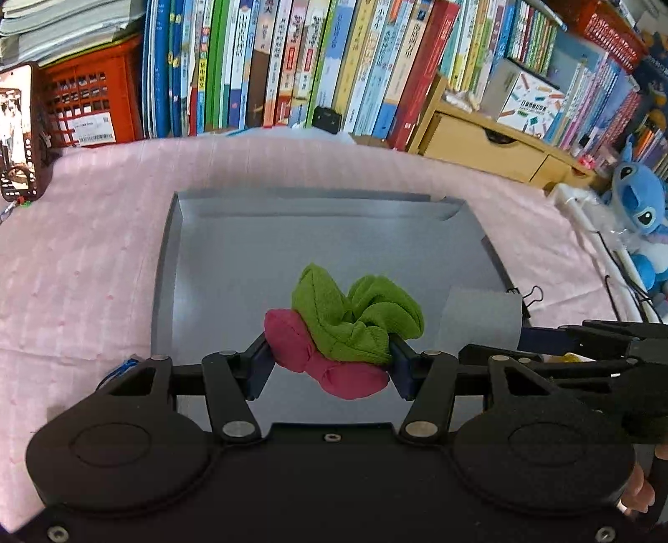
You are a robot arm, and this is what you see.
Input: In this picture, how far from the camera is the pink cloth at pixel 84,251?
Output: 21.2 centimetres.
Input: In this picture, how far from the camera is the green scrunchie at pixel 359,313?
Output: 14.2 centimetres.
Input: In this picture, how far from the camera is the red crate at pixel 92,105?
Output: 24.4 centimetres.
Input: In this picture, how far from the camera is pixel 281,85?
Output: 34.7 centimetres.
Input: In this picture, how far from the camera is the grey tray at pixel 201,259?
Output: 23.5 centimetres.
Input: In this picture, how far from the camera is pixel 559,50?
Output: 31.5 centimetres.
